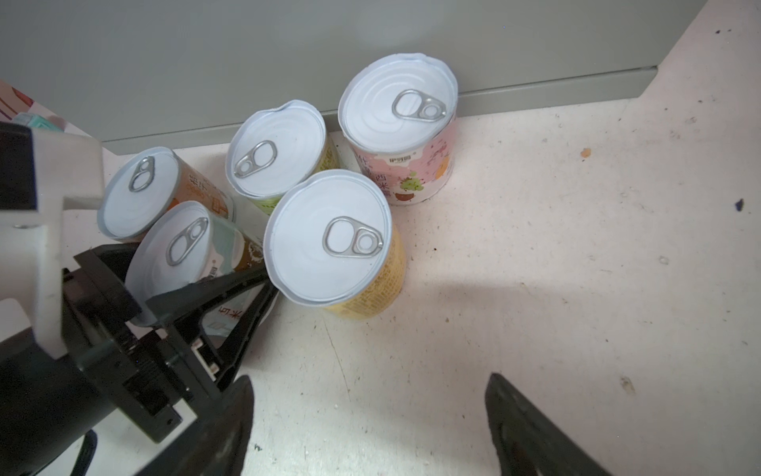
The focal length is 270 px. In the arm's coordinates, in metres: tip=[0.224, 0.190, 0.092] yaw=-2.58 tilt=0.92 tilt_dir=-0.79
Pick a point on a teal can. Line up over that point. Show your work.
Teal can: pixel (181, 247)
Spot straight below the gripper: (399, 378)
Error right in the image ≈ -0.121 m
Error up in the image ≈ 0.072 m
Image right, in the arm's axes = (cos(yaw), sin(yaw)) = (cos(-2.58), sin(-2.58)) = (-0.846, -0.533)
Image up, in the arm's axes = (-sin(yaw), cos(yaw)) = (0.533, -0.846)
Move = error right * image right + error up * image up = -0.121 * (-0.846, -0.533) + 0.072 * (0.533, -0.846) = (0.141, 0.004) m
New position = tip + move = (0.224, 0.190) + (0.141, 0.004) = (0.365, 0.194) m
Distance to move = sqrt(0.141^2 + 0.004^2) = 0.141 m
Lined up already (within 0.02 m)? 0.141 >= 0.02, so no
